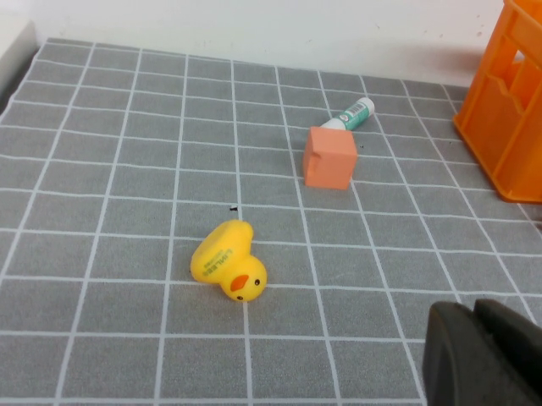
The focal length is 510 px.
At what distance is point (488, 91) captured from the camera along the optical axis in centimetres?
48.0

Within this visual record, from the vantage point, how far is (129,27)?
577 mm

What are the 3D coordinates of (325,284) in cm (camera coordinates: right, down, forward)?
(4.0, 5.2, 35.2)

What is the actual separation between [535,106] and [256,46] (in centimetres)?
30.8

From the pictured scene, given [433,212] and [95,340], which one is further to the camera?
[433,212]

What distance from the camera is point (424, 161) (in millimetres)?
488

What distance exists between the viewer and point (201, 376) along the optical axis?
0.287m

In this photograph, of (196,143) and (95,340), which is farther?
(196,143)

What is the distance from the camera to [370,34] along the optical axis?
584 millimetres

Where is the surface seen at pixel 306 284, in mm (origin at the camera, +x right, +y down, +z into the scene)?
(26, 51, 349)

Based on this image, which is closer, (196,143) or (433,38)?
(196,143)

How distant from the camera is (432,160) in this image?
491 millimetres

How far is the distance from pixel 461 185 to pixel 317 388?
0.260m

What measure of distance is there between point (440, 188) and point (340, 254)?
0.460ft

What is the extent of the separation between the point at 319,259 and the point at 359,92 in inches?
10.72

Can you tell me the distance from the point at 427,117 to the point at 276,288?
310 millimetres

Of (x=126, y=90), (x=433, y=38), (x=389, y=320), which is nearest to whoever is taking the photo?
(x=389, y=320)

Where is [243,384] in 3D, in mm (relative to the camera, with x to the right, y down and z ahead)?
(-14, 98, 287)

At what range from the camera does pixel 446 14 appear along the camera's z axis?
57.1 cm

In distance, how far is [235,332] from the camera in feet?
1.021

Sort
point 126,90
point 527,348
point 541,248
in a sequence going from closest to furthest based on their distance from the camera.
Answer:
point 527,348
point 541,248
point 126,90

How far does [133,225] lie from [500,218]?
30.2cm

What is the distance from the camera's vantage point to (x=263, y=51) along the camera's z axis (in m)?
0.596
